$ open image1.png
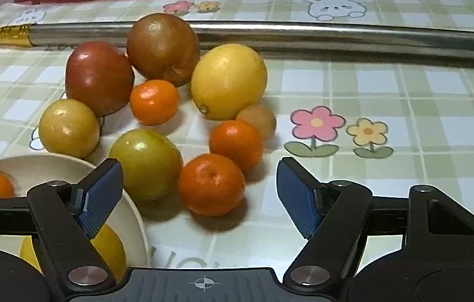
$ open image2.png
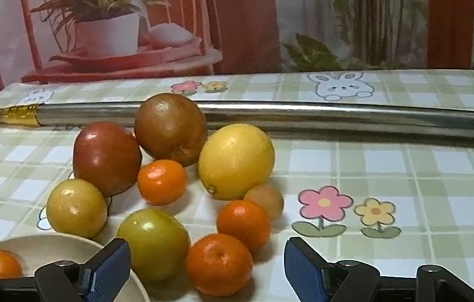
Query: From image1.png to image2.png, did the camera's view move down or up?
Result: up
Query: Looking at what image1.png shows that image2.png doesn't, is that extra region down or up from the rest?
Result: down
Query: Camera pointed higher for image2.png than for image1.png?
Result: yes
